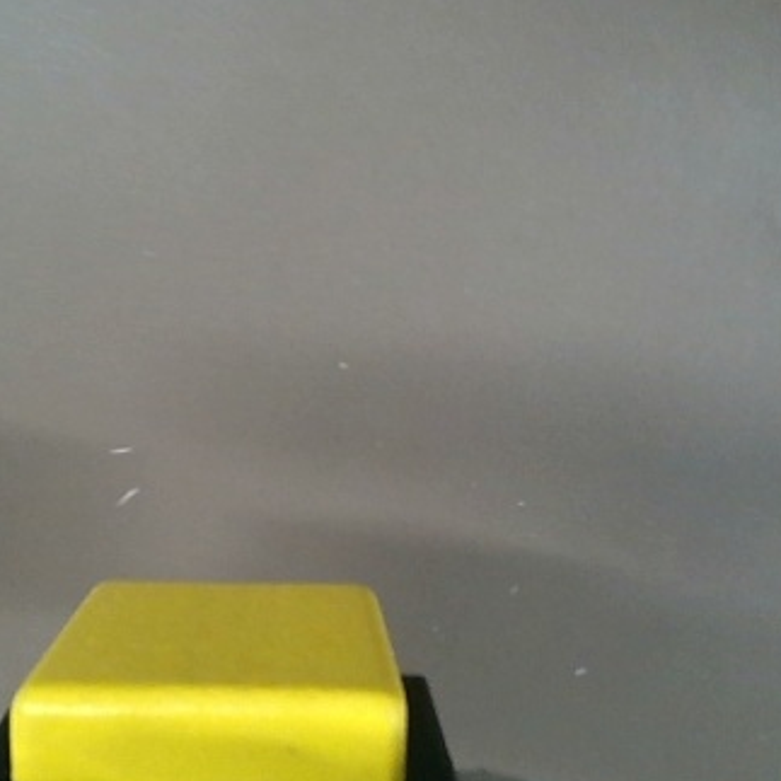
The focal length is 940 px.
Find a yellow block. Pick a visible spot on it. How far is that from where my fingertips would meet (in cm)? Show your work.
Where the fingertips would meet: at (234, 726), depth ≈ 16.4 cm
Yellow block: at (206, 731), depth ≈ 11.9 cm
Ahead = object depth - fingertip depth = 11.9 - 16.4 = -4.5 cm
Right of the fingertips ≈ -0.1 cm
Down from the fingertips ≈ -1.6 cm
Straight-line distance = √(ahead² + right² + down²) = √((-4.5)² + (-0.1)² + (-1.6)²) = 4.8 cm
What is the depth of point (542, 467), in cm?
27.0
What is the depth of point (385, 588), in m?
0.277
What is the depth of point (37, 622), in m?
0.277
